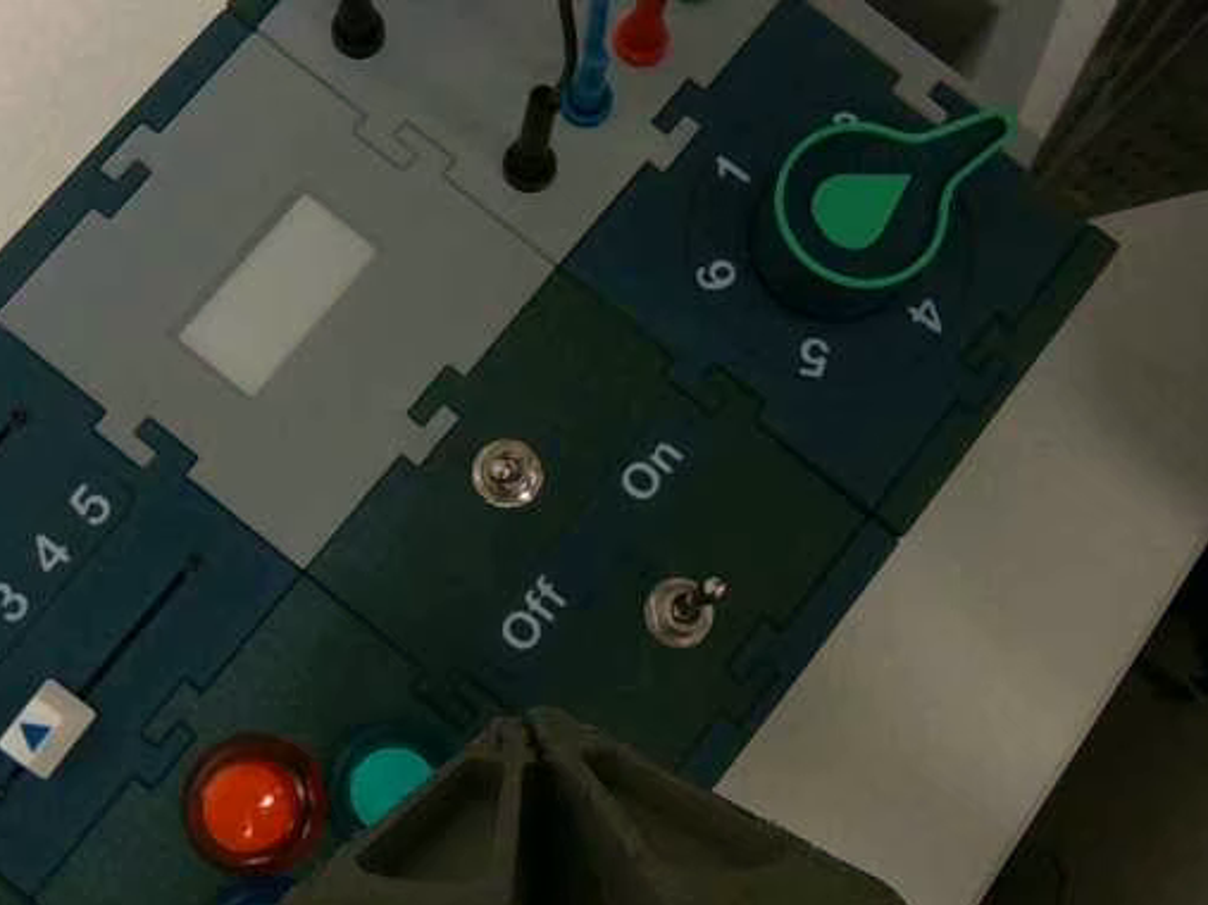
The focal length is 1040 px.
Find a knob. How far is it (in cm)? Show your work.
Location: (861, 201)
Endpoints: (794, 147), (944, 239)
Size in pixels = √((944 − 794)² + (239 − 147)²) = 176 px
True size ≈ 4.2 cm
Depth = focal length × true size ÷ size in pixels = 1040 × 4.2 ÷ 176 = 24.8 cm
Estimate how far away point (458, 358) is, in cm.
25.8
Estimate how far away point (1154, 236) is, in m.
0.36
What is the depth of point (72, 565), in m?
0.25
